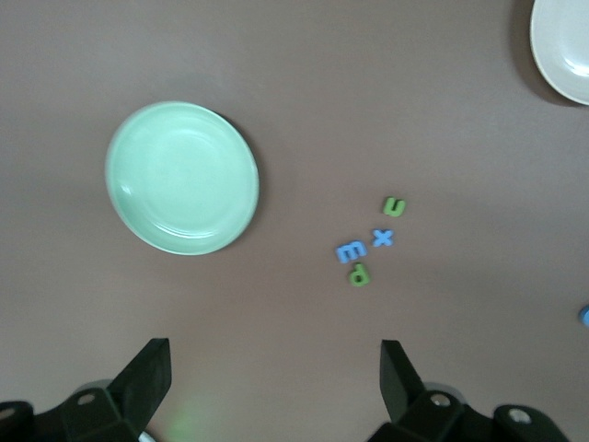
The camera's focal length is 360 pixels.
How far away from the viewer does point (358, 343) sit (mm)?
543 mm.
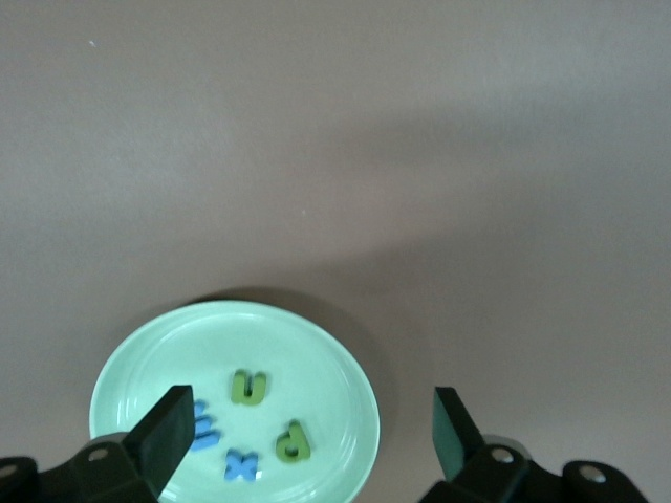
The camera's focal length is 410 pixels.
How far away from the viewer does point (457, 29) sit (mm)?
253 mm.
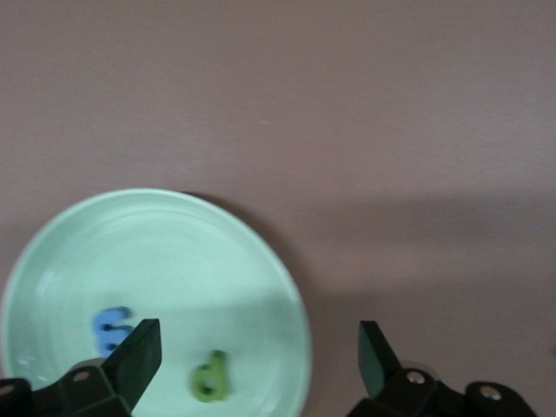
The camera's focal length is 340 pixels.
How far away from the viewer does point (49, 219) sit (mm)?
238 mm.
